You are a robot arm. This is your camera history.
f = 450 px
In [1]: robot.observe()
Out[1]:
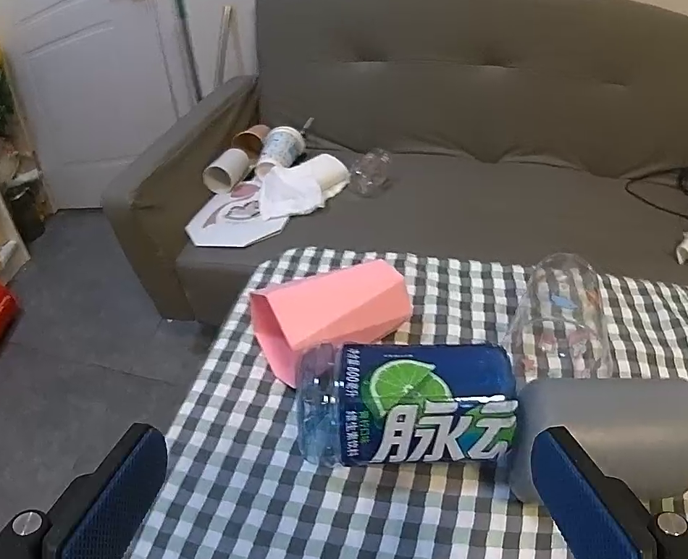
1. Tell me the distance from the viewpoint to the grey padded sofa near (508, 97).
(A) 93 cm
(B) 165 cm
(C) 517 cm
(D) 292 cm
A
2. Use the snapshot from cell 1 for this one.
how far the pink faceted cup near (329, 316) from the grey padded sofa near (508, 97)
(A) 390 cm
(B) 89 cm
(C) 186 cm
B
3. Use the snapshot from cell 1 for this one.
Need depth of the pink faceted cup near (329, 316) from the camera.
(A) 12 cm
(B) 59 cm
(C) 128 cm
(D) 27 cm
D
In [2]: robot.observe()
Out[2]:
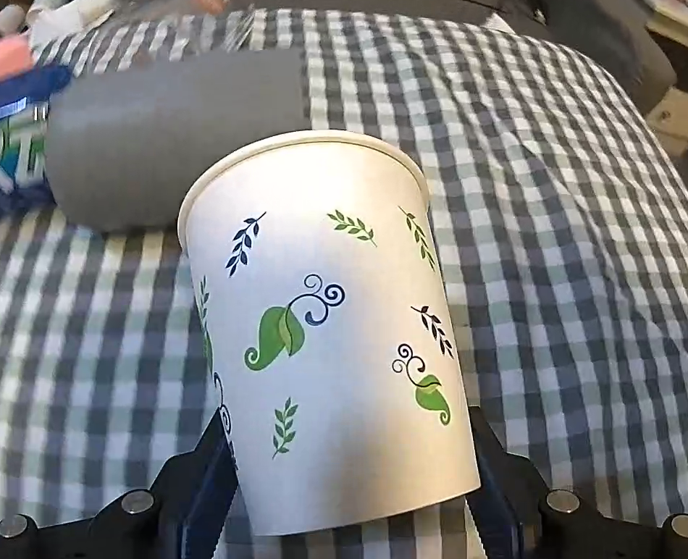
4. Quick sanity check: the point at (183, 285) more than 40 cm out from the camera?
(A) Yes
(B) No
B
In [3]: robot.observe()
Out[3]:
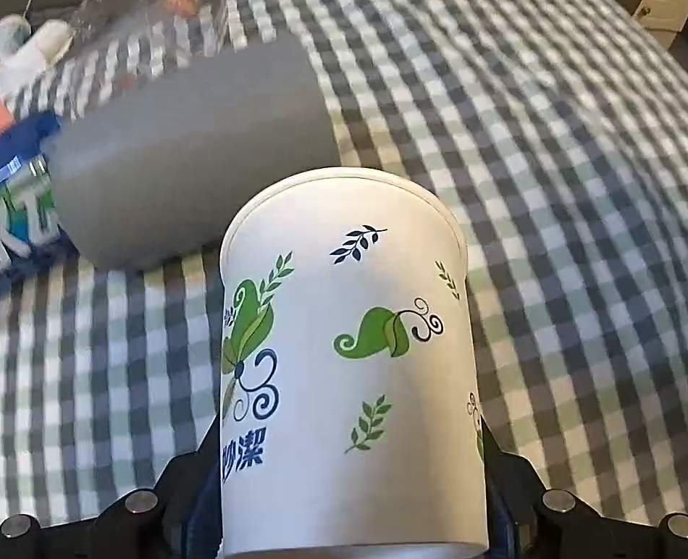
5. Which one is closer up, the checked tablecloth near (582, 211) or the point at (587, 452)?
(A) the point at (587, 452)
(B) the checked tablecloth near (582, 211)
A
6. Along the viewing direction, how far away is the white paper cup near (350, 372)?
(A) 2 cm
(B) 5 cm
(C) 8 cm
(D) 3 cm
C
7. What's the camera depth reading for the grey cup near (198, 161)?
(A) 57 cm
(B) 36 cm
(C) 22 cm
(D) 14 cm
D
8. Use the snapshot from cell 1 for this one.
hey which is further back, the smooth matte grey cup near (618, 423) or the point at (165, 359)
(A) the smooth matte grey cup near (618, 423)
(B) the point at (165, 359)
B
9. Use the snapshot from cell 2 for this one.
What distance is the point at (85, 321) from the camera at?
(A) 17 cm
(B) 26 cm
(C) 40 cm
A
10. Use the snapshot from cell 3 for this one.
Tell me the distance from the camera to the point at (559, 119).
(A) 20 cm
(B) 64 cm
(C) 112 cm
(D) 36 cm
A
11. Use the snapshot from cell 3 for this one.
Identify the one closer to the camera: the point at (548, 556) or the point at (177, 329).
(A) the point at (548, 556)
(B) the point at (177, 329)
A
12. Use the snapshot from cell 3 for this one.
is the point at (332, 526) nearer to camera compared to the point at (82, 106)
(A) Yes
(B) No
A
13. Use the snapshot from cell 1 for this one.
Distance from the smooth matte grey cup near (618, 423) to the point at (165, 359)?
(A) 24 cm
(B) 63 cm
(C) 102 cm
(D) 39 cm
C
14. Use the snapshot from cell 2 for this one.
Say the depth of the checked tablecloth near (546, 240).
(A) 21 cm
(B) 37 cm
A
